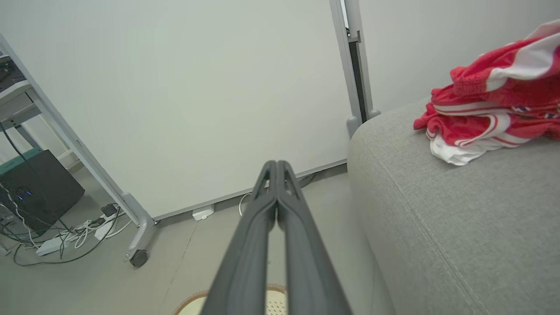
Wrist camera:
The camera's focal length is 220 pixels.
<question>For this photo, is point <366, 137> or point <322, 103> closer to the camera?</question>
<answer>point <366, 137></answer>
<question>need distance point <170, 264> to point <38, 77>
(in cm) A rough figure will do.</question>
<answer>78</answer>
<question>What is the depth value of point <201, 238>? (in cm) A rough figure will do.</question>
<answer>86</answer>
